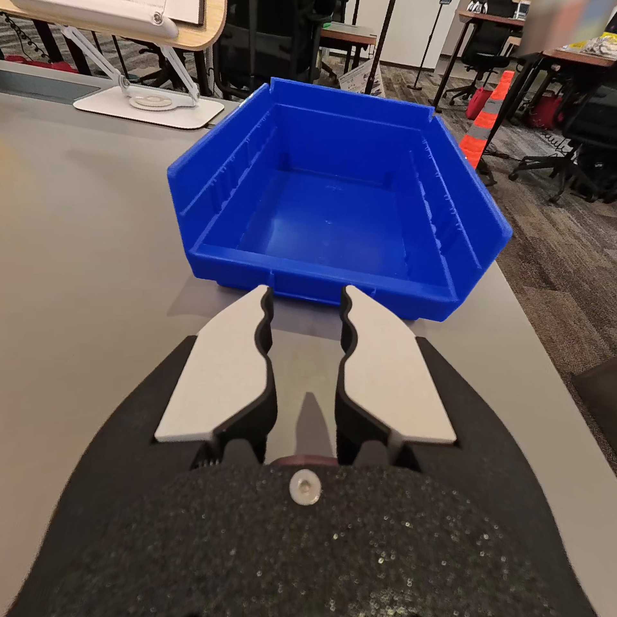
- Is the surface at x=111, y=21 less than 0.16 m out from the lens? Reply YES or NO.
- NO
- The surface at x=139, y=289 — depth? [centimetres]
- 22 cm
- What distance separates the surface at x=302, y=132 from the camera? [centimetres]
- 36 cm
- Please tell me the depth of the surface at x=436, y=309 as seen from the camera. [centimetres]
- 20 cm
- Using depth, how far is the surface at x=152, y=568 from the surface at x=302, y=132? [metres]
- 0.43 m
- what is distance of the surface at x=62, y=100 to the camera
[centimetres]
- 46 cm
